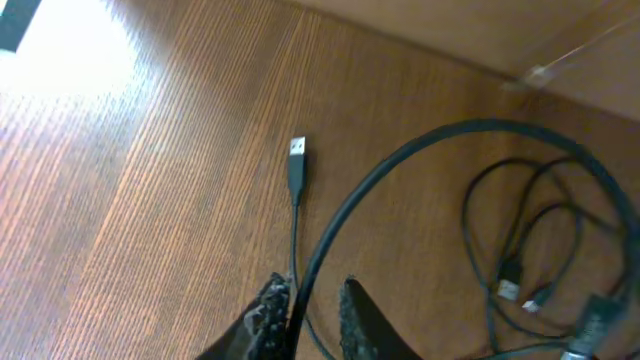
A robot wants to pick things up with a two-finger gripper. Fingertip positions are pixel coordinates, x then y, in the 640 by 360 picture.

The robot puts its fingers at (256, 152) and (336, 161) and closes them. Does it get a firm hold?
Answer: Yes

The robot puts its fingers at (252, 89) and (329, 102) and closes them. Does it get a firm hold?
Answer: No

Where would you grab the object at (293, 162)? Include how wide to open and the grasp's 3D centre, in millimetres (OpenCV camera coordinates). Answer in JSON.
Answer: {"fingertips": [[273, 169], [320, 172]], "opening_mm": 35, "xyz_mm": [-18, -8, 244]}

